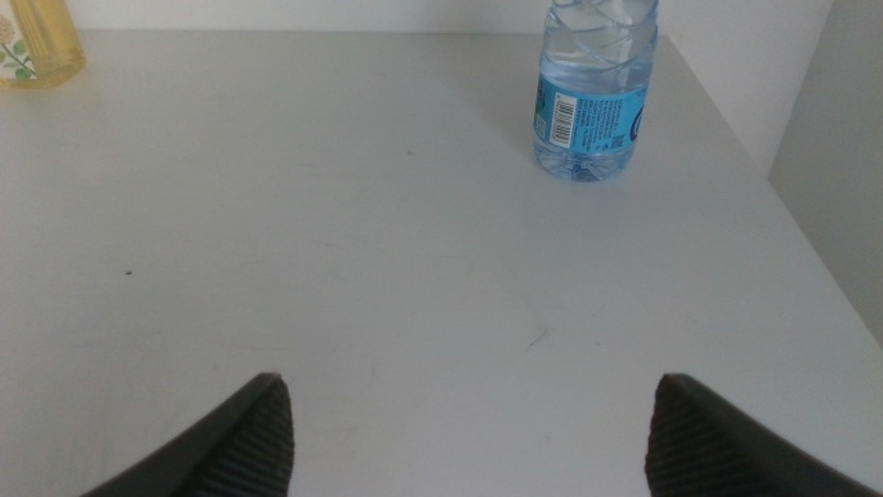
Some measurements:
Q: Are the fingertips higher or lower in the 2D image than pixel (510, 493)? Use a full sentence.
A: In the 2D image, the fingertips appear higher than pixel (510, 493).
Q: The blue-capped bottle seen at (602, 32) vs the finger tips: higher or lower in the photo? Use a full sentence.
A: In the photo, the blue-capped bottle seen at (602, 32) appears higher than the finger tips.
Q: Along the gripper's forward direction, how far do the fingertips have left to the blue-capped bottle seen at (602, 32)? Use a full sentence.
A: In the gripper's forward direction, the gap from the tips to the blue-capped bottle seen at (602, 32) measures 0.258m.
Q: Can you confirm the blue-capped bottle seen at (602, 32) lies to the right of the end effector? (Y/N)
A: Y
